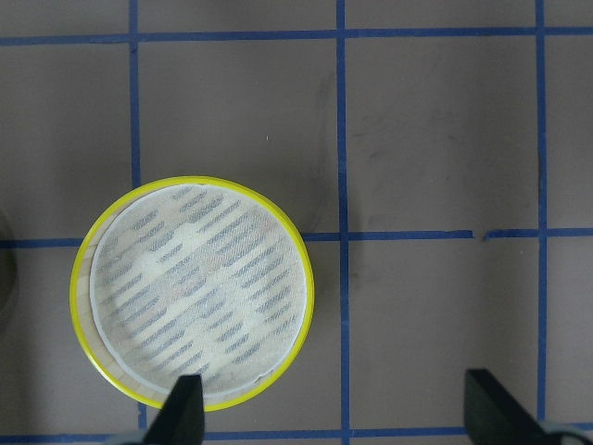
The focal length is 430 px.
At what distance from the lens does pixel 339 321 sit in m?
0.511

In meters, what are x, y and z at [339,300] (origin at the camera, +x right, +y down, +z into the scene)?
(0.045, 0.097, 0.510)

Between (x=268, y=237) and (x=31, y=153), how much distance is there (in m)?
0.306

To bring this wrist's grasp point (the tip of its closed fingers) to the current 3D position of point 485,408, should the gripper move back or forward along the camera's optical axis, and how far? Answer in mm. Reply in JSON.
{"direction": "back", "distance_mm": 30}

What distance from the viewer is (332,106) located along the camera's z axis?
0.496 metres

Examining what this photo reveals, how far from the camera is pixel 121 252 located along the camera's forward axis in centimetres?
42.2

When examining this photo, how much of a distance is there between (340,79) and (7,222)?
42.5 cm

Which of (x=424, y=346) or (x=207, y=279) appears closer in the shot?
(x=207, y=279)

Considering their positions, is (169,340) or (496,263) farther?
(496,263)

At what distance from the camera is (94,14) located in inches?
19.25

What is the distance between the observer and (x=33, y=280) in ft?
1.661

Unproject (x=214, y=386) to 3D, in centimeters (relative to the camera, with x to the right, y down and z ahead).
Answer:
(-9.2, 17.5, 44.9)

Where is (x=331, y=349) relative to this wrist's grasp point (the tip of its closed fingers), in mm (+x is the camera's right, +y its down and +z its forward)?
(24, 96, 354)

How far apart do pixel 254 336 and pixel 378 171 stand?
0.233m

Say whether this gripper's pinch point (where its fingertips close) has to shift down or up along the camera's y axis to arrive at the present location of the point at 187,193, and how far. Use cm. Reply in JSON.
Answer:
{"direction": "up", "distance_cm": 8.6}

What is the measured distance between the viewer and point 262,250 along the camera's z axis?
1.426 ft

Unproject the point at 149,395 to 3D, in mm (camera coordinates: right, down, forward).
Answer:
(-155, 179, 434)

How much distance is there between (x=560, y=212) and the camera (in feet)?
1.659

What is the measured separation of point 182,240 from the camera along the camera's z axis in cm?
44.0

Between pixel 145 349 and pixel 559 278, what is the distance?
1.575 feet

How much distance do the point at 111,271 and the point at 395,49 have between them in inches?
15.38

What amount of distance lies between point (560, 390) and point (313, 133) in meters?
0.432

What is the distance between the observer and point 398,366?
51.6 centimetres

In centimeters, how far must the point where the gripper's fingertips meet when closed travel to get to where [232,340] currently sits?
30.9

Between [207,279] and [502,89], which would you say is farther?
[502,89]
